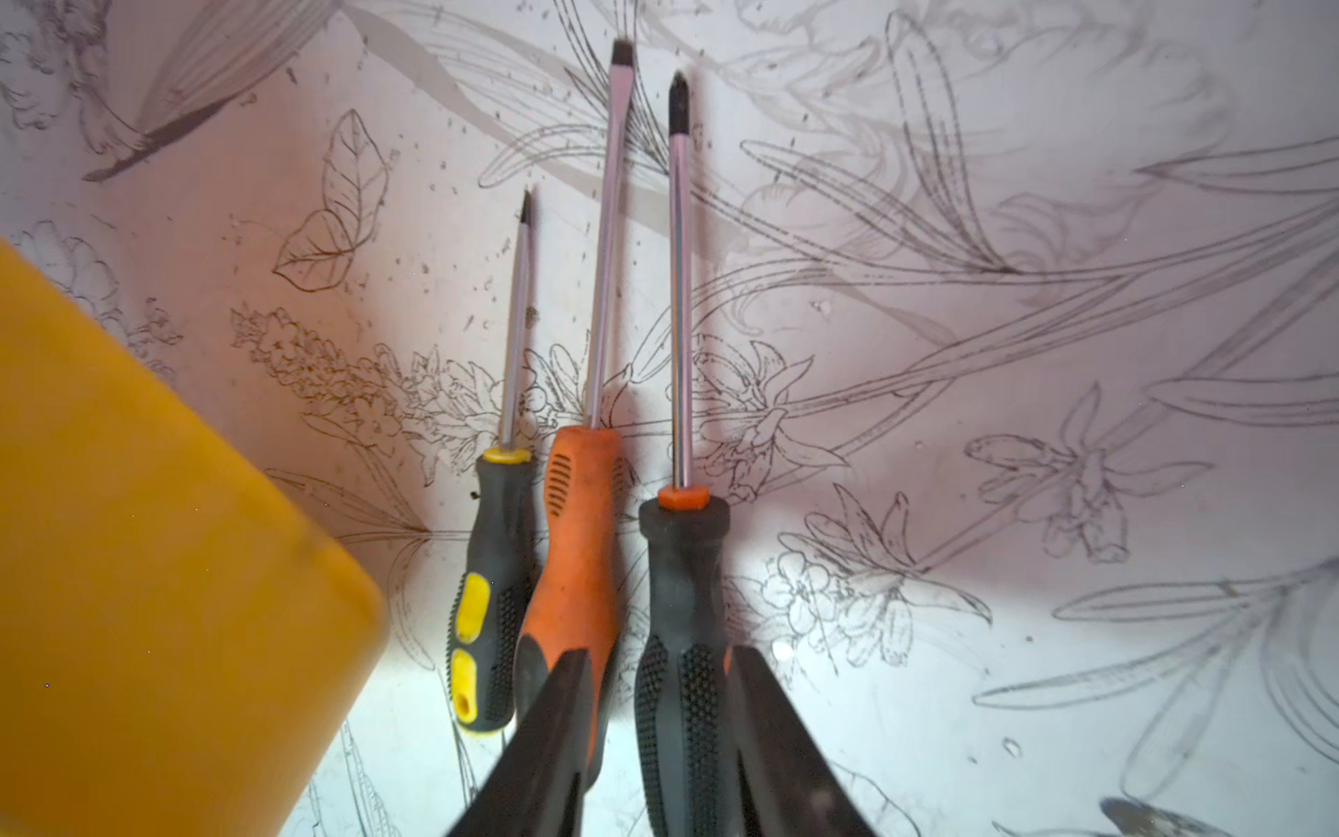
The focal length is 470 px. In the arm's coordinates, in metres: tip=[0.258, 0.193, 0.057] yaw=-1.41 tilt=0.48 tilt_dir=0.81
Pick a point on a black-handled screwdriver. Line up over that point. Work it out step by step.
Black-handled screwdriver: at (680, 551)
Where the gripper would land: (691, 615)
Gap right in the picture ≈ -0.004 m
Gap up in the picture ≈ 0.016 m
Picture right, in the arm's axes = (cos(yaw), sin(yaw)) = (cos(-1.41), sin(-1.41)) = (0.160, -0.987)
Picture up, in the arm's axes = (-sin(yaw), cos(yaw)) = (0.987, 0.160)
Move = gap right * picture right + gap up * picture up = -0.004 * (0.160, -0.987) + 0.016 * (0.987, 0.160) = (0.015, 0.007) m
New position = tip + move = (0.258, 0.193) + (0.015, 0.007) = (0.273, 0.200) m
Distance to move = sqrt(0.015^2 + 0.007^2) = 0.017 m
Lined up to begin with (within 0.02 m)? 0.017 < 0.02, so yes
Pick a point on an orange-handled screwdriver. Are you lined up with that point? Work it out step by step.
Orange-handled screwdriver: at (579, 551)
Where the gripper would land: (691, 615)
Gap right in the picture ≈ -0.033 m
Gap up in the picture ≈ 0.011 m
Picture right, in the arm's axes = (cos(yaw), sin(yaw)) = (cos(-1.41), sin(-1.41)) = (0.160, -0.987)
Picture up, in the arm's axes = (-sin(yaw), cos(yaw)) = (0.987, 0.160)
Move = gap right * picture right + gap up * picture up = -0.033 * (0.160, -0.987) + 0.011 * (0.987, 0.160) = (0.006, 0.034) m
New position = tip + move = (0.258, 0.193) + (0.006, 0.034) = (0.264, 0.227) m
Distance to move = sqrt(0.006^2 + 0.034^2) = 0.035 m
Lined up (within 0.02 m)? 0.035 >= 0.02, so no
